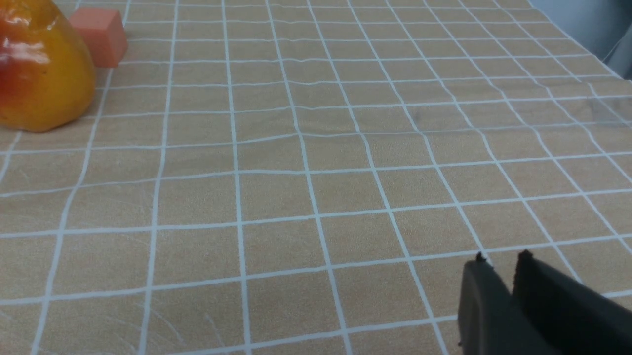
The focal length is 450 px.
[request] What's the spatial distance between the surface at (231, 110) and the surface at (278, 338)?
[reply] They're about 0.197 metres apart.
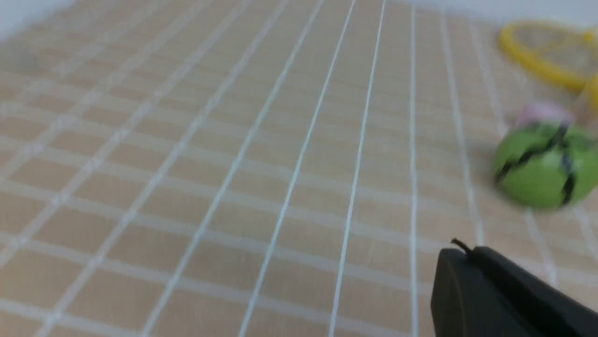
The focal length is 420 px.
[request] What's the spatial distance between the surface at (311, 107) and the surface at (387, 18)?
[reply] They're about 0.313 metres apart.
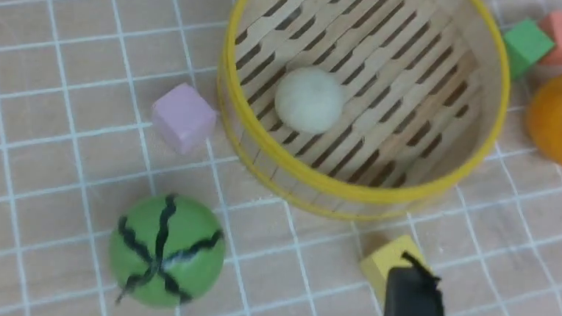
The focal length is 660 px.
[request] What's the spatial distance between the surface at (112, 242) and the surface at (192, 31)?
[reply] They're about 0.201 metres apart.
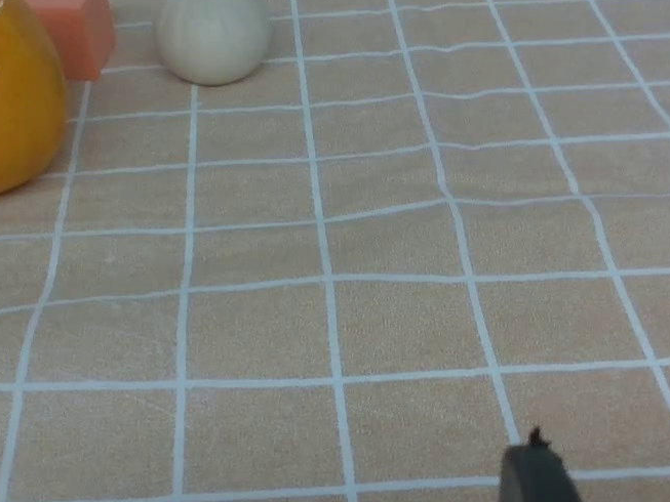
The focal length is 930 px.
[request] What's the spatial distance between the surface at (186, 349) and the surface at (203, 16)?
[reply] They're about 0.172 metres apart.
